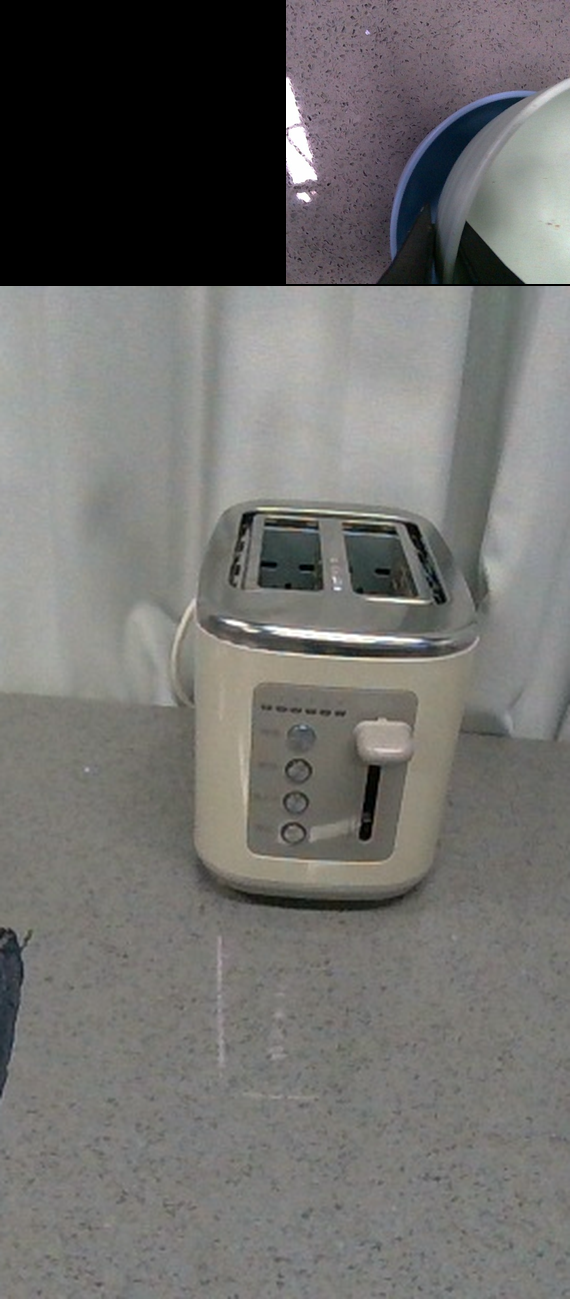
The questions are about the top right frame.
Lateral offset direction of the green bowl at column 541, row 187 relative to the TCP: left or right?
right
how much further forward from the gripper tips to the green bowl at column 541, row 187
Report lengths in m.
~0.034 m
